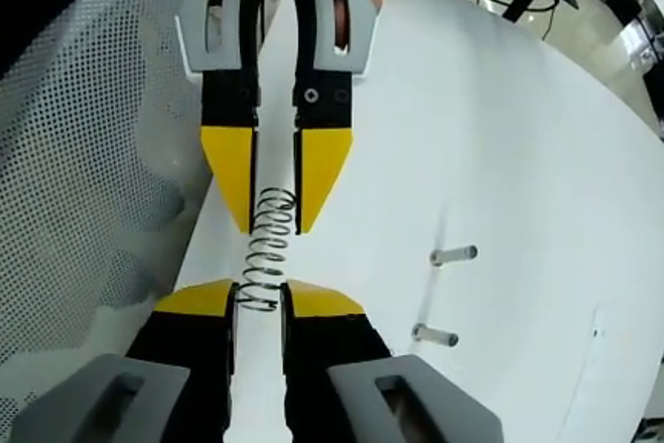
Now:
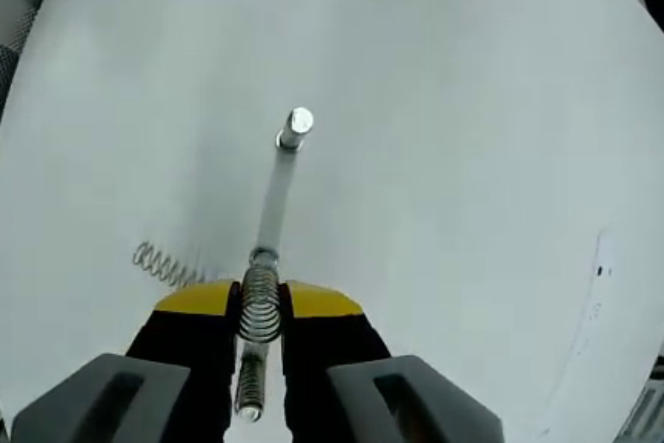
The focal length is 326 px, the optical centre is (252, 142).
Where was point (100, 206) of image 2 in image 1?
hidden
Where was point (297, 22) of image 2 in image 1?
[441, 178]
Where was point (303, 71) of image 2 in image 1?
[444, 213]
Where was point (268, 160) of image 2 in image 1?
[425, 271]
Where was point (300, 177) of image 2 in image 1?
[441, 281]
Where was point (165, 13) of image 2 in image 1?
[359, 158]
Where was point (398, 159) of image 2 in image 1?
[488, 268]
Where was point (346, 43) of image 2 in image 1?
[466, 194]
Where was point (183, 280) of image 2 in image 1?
hidden
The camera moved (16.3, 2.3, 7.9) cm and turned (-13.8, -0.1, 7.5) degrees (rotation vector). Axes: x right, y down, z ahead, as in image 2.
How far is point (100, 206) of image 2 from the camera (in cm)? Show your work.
Match in image 1: hidden, so can't triangulate
Estimated depth: about 19.3 cm
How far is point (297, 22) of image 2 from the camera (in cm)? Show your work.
Match in image 1: (441, 178)
Lens distortion: too large to triangulate
Estimated depth: about 21.2 cm
